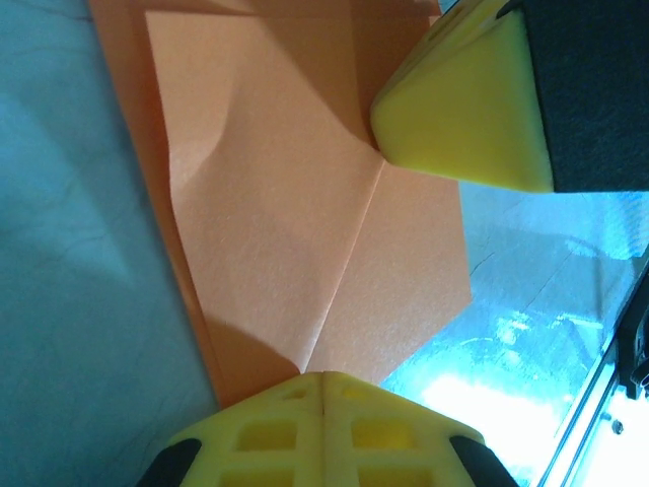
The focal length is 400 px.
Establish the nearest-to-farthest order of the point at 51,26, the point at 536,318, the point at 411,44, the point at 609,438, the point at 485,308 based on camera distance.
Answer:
1. the point at 51,26
2. the point at 411,44
3. the point at 485,308
4. the point at 536,318
5. the point at 609,438

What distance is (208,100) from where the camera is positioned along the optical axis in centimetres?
7.0

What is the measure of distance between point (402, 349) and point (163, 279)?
0.074m

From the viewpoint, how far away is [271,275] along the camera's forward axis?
0.082 metres

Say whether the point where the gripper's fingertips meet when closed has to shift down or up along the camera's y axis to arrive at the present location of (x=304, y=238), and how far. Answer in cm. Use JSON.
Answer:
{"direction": "up", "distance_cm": 3.6}

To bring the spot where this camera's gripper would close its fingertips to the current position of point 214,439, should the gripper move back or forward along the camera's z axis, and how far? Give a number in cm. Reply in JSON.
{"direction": "back", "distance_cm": 2.9}

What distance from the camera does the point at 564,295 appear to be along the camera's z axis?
0.203 m

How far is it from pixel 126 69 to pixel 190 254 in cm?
3.1

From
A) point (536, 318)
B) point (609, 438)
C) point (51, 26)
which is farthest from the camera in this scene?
point (609, 438)

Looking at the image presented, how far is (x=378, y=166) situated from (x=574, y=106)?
4.4 centimetres

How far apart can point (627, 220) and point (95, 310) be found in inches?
12.86

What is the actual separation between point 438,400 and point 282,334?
0.245ft

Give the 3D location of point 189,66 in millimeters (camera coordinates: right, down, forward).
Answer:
(-22, -30, 67)

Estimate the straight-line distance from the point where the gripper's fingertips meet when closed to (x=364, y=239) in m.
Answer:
0.039

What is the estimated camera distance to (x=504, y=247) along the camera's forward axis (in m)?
0.153

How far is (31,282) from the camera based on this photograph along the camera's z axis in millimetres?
56

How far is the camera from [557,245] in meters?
0.190

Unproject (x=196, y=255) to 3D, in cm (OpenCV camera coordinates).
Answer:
(-2.2, 0.2, 7.2)

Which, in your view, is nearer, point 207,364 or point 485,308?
point 207,364

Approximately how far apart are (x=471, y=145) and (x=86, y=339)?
0.257 feet

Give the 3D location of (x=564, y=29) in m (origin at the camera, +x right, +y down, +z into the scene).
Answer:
(0.040, -0.035, 0.063)

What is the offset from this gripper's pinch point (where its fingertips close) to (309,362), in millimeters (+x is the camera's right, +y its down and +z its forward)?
(-3, -8, 0)

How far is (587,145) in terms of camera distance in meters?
0.072

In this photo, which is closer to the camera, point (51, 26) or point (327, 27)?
point (51, 26)

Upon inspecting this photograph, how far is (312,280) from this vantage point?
90 millimetres

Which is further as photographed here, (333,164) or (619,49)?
(333,164)

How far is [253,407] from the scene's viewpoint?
2.91 inches
